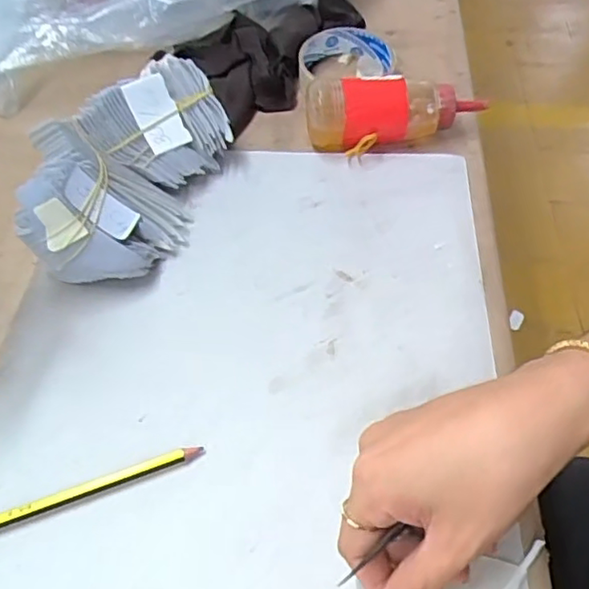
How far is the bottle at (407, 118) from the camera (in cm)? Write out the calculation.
Endpoints: (305, 116), (488, 107)
Physical size ≈ 14.4 cm
Size in the image = √((488 − 305)² + (116 − 107)²) = 183 px
Focal length ≈ 630 px
Depth = focal length × physical size / size in the image = 630 × 14.4 / 183 = 49.6 cm
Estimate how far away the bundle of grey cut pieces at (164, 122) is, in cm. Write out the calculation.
Endpoints: (91, 142), (205, 74)
Physical size ≈ 9.9 cm
Size in the image = √((205 − 91)² + (142 − 74)²) = 133 px
Depth = focal length × physical size / size in the image = 630 × 9.9 / 133 = 46.9 cm
